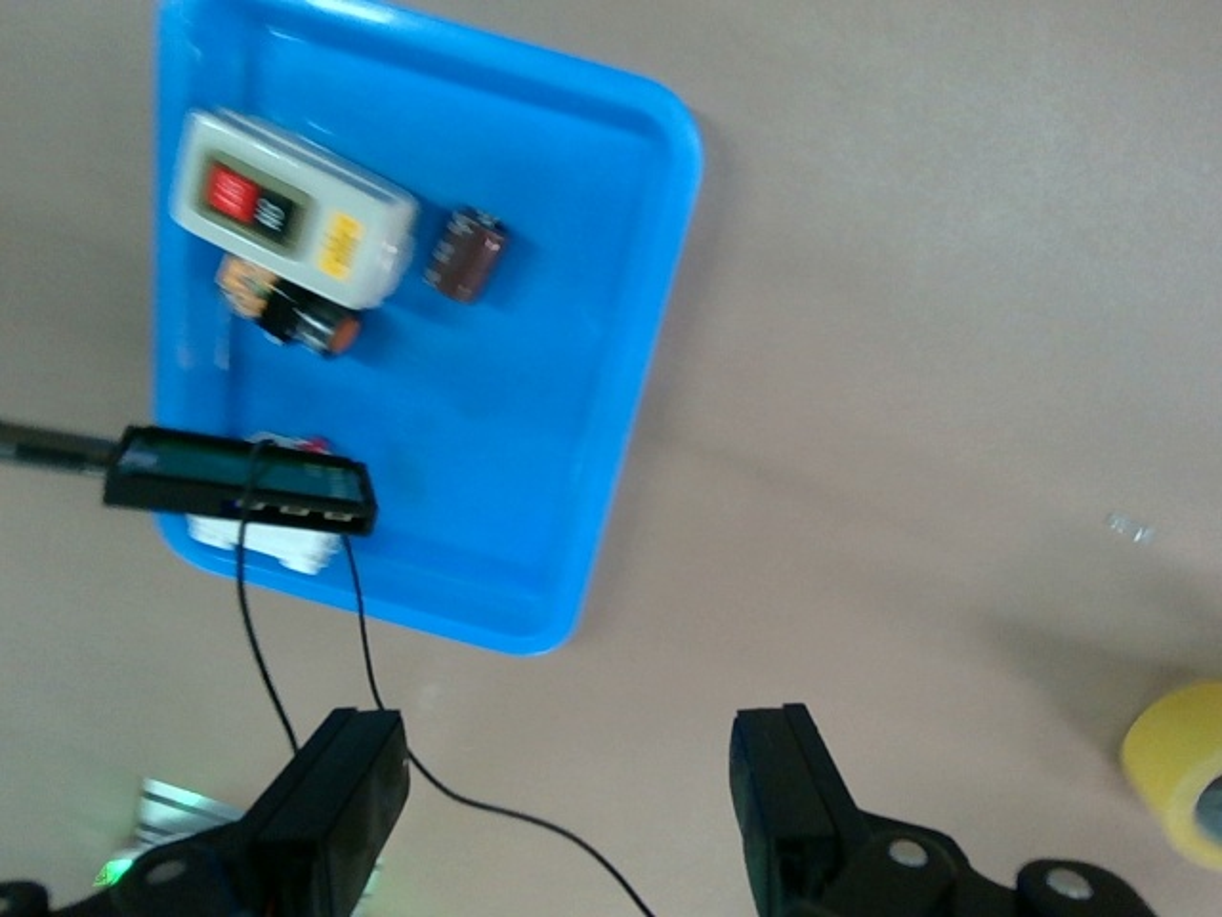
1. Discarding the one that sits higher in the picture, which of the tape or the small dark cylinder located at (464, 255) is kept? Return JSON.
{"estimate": "the tape"}
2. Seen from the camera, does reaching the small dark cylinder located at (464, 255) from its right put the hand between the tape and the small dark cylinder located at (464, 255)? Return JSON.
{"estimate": "yes"}
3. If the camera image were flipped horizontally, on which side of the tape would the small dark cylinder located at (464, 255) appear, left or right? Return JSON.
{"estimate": "right"}
